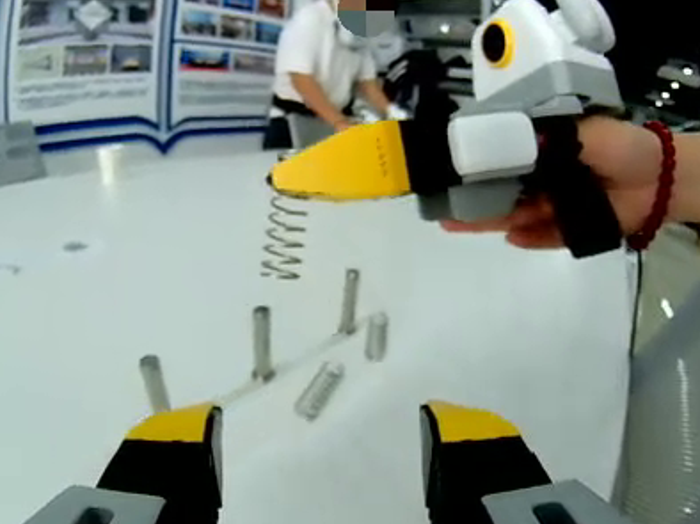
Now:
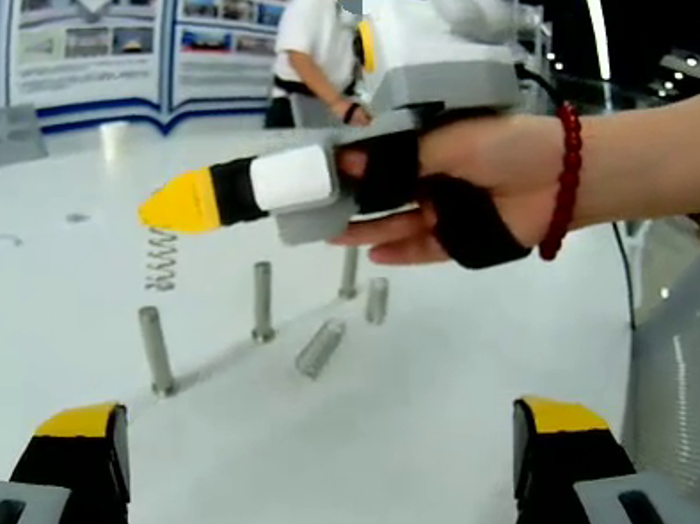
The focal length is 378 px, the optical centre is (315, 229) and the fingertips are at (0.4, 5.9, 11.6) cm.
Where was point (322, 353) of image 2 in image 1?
[322, 395]
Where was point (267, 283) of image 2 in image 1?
[266, 326]
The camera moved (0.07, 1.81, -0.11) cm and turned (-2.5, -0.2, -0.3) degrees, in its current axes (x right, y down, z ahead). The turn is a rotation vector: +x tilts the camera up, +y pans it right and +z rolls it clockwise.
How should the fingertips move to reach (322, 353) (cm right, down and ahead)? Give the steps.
Match in image 1: (322, 395)
Lens distortion: too large to triangulate
Estimated depth ≈ 23.8 cm
Right of the camera ≈ 0.5 cm
Down from the camera ≈ 8.1 cm
Offset = (right, down, depth) - fingertips = (0.5, 8.1, 23.8) - (0.4, 5.9, 11.6) = (0.1, 2.2, 12.2) cm
Between the fingers? no
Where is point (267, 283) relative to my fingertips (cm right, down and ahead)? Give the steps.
Match in image 1: (266, 326)
Lens distortion: too large to triangulate
Estimated depth ≈ 24.1 cm
Right of the camera = (x - centre x) * depth / focal length = (267 - 315) * 24.1 / 378 = -3.1 cm
Down from the camera = (y - centre y) * depth / focal length = (283 - 229) * 24.1 / 378 = 3.4 cm
Offset = (right, down, depth) - fingertips = (-3.1, 3.4, 24.1) - (0.4, 5.9, 11.6) = (-3.5, -2.5, 12.5) cm
Between the fingers? no
